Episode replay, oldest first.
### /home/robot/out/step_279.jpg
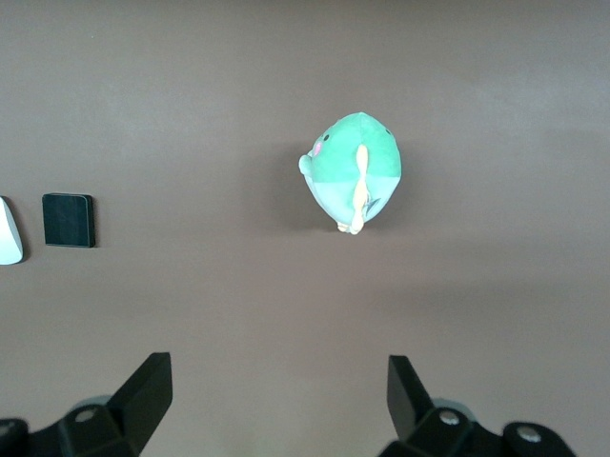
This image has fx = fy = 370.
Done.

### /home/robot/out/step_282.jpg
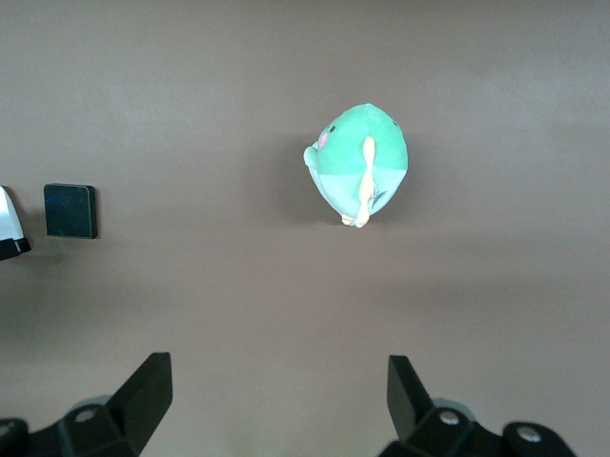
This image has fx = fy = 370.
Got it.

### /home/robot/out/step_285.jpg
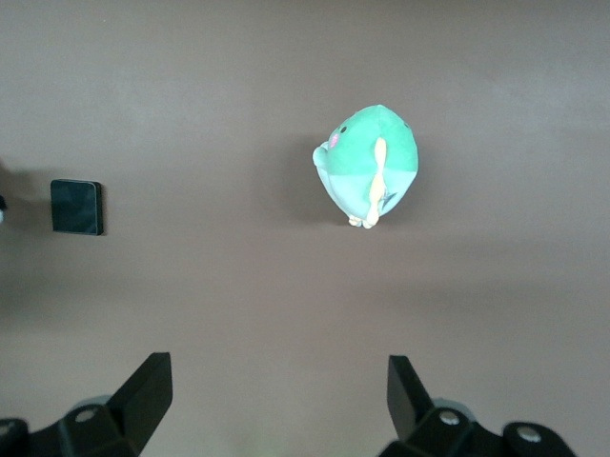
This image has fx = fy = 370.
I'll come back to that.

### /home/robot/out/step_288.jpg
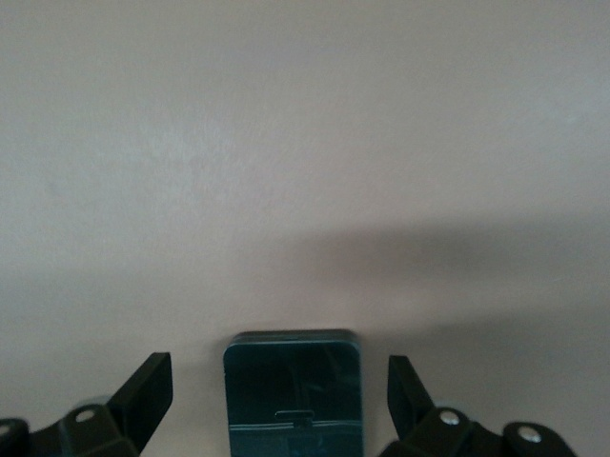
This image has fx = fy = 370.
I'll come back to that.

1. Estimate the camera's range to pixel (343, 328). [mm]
About 202 mm.
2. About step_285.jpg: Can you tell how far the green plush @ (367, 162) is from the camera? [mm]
Depth: 393 mm.
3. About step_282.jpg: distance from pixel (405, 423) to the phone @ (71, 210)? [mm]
roughly 614 mm
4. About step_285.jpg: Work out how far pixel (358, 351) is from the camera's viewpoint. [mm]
I'd estimate 626 mm.
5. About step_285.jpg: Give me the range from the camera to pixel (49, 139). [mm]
567 mm from the camera.
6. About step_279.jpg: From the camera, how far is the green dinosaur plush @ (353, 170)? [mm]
The depth is 398 mm.
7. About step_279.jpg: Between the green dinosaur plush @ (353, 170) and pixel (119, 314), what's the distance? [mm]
Around 477 mm, point to point.
